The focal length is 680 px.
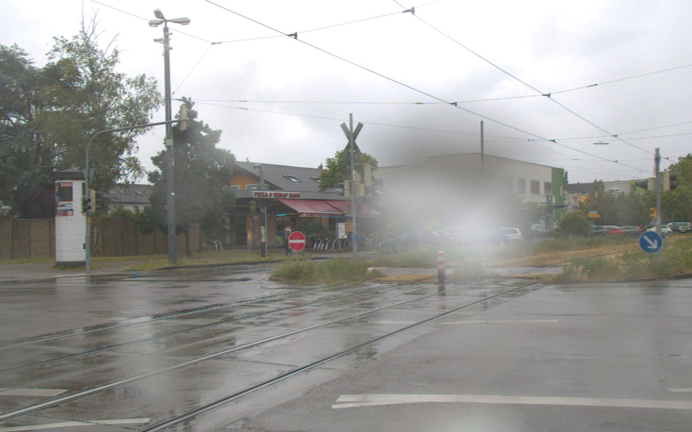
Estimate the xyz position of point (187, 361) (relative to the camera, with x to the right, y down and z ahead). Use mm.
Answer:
(-1889, 1653, 8071)

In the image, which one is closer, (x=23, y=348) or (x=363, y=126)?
(x=23, y=348)

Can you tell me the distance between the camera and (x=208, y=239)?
42033mm

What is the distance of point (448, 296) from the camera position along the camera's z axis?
58.8 feet

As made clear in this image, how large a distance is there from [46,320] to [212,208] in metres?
26.7

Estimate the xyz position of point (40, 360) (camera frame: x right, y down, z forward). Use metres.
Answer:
(-3.77, 1.71, 8.42)

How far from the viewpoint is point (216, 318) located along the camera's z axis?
38.3ft

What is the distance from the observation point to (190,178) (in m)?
38.0

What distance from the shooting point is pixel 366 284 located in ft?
66.6

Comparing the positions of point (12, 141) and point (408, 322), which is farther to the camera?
point (12, 141)

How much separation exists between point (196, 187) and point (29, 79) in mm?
34602

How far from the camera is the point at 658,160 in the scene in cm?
2126

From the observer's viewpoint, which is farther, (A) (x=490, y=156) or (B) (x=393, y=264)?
(A) (x=490, y=156)

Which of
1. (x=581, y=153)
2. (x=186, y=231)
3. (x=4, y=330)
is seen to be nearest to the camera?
(x=4, y=330)

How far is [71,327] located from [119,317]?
3.84 ft

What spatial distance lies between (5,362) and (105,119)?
3163 cm

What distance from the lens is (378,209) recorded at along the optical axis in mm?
55441

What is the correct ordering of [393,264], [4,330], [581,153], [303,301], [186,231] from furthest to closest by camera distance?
[186,231]
[393,264]
[303,301]
[581,153]
[4,330]

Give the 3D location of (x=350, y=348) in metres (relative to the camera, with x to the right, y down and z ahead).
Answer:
(0.06, 1.61, 8.60)

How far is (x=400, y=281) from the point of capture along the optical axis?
61.1 ft

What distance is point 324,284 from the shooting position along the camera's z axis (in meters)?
18.6

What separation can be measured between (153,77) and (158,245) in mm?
10113

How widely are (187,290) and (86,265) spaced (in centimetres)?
1620
